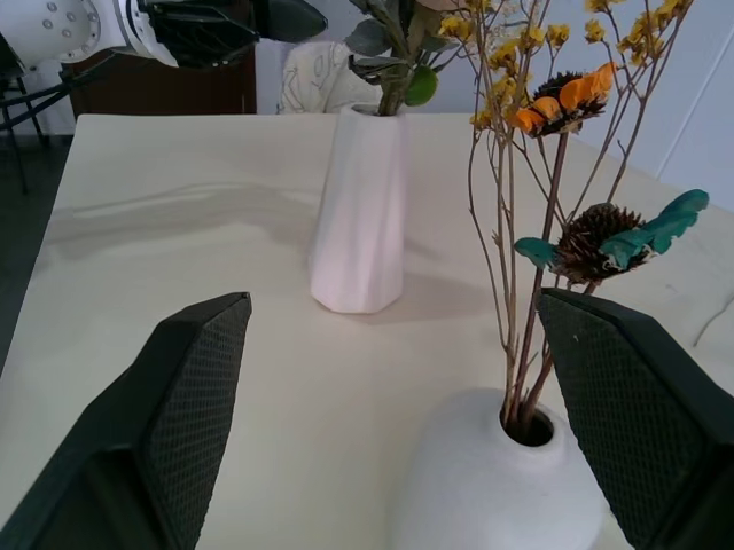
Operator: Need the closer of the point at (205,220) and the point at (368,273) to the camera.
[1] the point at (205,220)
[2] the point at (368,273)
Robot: [2] the point at (368,273)
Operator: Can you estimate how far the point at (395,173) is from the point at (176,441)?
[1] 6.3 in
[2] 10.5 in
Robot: [2] 10.5 in
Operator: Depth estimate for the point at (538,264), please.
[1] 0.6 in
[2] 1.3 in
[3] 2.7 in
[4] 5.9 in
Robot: [4] 5.9 in
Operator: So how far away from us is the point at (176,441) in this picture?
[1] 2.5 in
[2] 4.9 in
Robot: [1] 2.5 in
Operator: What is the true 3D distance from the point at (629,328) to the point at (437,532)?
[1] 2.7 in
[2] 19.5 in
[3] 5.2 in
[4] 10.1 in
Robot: [3] 5.2 in
